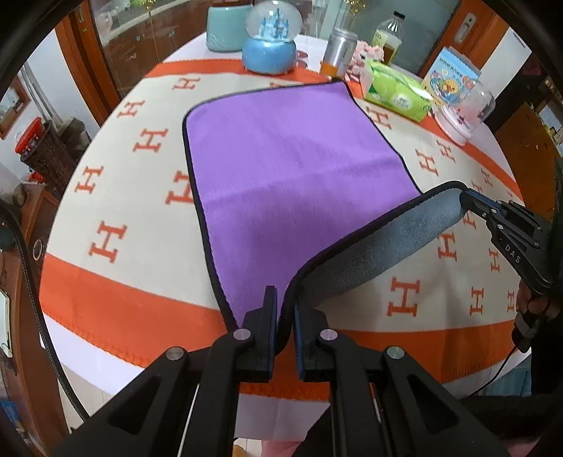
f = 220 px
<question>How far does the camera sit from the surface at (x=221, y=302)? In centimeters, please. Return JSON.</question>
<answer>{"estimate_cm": 18.8}</answer>
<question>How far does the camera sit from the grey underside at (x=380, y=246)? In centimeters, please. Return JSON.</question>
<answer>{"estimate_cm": 14.5}</answer>
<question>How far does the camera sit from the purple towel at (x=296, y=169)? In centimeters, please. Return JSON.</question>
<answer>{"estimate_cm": 24.2}</answer>
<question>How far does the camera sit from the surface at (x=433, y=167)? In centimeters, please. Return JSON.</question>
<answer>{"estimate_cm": 29.7}</answer>
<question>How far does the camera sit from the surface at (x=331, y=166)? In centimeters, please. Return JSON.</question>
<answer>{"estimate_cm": 25.1}</answer>
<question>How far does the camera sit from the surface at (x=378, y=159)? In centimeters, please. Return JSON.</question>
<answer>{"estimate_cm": 26.9}</answer>
